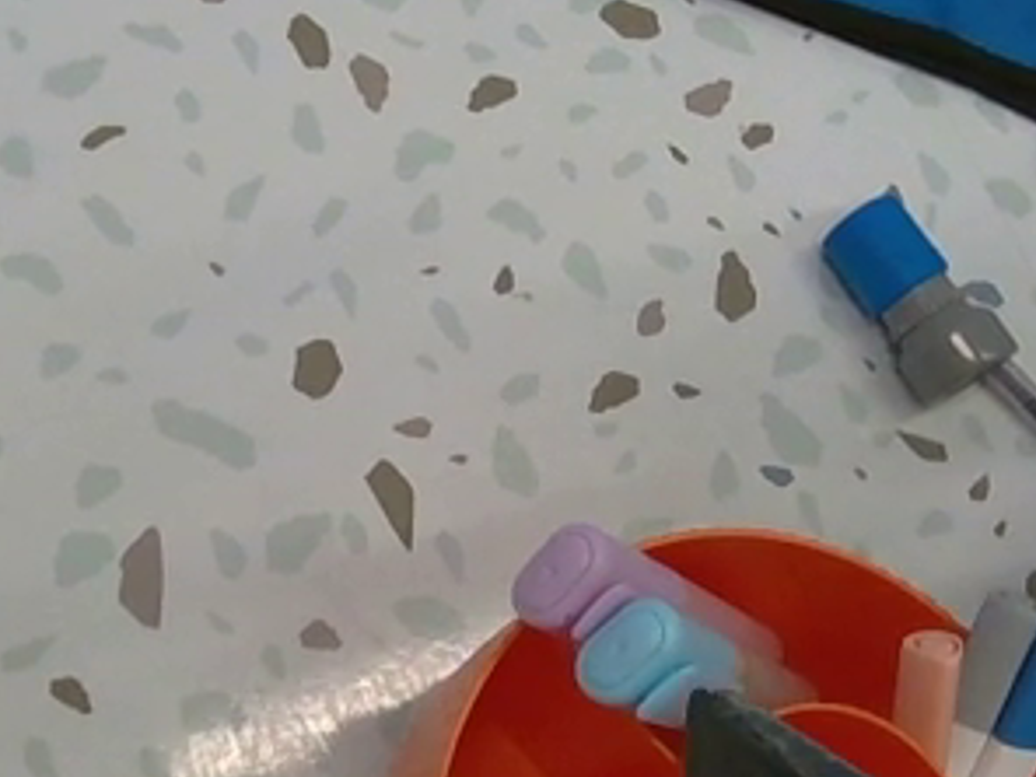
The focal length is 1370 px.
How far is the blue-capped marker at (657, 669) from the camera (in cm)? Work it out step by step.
Actual size ≈ 1.9 cm
Opposite edges: (634, 708), (687, 622)
Size in pixels = √((687 - 634)² + (708 - 622)²) = 101 px
Depth = focal length × actual size / size in pixels = 1370 × 1.9 / 101 = 25.8 cm
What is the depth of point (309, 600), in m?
0.374
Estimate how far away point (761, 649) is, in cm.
31.4
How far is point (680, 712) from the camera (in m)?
0.262
